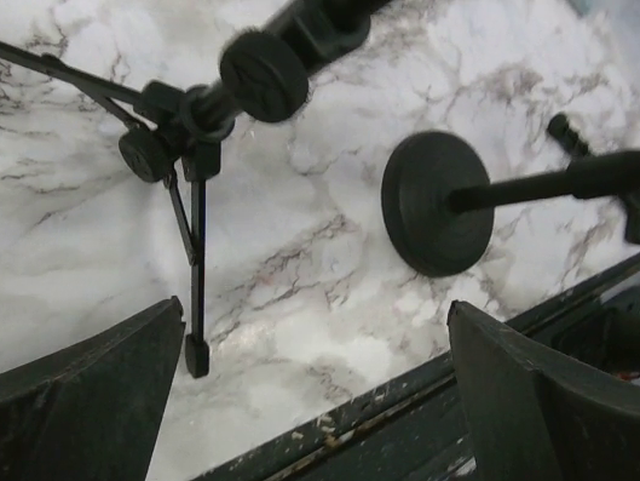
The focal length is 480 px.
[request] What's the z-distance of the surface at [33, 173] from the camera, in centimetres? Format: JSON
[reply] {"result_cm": 21.3}
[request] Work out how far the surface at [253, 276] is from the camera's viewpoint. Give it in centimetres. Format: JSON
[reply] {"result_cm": 27.0}
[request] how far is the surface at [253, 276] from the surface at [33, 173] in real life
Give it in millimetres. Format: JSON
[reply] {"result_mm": 118}
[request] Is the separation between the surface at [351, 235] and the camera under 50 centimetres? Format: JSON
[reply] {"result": true}
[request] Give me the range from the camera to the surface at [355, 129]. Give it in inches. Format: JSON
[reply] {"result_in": 12.6}
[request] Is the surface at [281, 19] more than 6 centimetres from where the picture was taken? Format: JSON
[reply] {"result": true}
